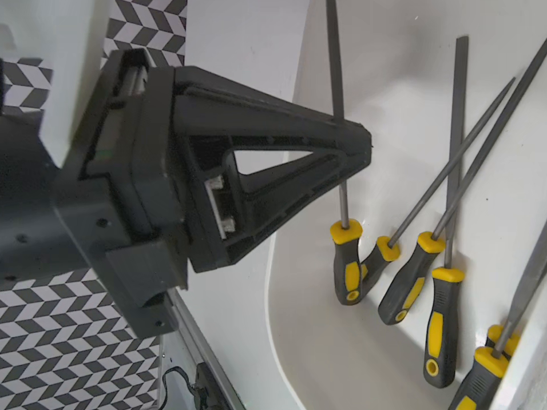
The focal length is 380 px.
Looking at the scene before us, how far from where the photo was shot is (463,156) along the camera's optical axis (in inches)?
7.53

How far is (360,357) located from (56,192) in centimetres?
19.4

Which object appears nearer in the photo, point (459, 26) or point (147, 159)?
point (147, 159)

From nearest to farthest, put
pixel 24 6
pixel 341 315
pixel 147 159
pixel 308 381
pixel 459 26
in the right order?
pixel 147 159 → pixel 24 6 → pixel 459 26 → pixel 308 381 → pixel 341 315

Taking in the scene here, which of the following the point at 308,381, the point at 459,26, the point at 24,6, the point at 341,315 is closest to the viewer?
the point at 24,6

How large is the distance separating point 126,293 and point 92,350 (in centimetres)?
68.7

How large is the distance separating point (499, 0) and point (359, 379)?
21.0 cm

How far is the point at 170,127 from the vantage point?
134 millimetres

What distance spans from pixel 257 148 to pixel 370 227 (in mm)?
125

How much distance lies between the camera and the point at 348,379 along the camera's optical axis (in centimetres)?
23.1

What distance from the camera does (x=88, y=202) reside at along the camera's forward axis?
0.380 feet

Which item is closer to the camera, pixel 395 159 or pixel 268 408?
pixel 395 159

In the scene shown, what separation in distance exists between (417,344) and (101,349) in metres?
0.662

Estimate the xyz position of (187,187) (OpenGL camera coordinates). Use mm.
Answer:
(-29, 6, -146)

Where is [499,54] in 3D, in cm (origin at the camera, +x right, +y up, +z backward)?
(11.1, 6.9, -17.2)

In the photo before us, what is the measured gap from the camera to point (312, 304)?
10.41 inches

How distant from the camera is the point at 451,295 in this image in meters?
0.194

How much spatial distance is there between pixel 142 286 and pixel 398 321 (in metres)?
0.159

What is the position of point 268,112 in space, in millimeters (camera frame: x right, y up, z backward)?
(-1, 34, -155)

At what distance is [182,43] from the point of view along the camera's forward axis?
58.1 cm

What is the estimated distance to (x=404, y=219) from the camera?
0.745 ft

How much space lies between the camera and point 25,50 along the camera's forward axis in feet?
0.512

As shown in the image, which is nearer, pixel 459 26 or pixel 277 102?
pixel 277 102
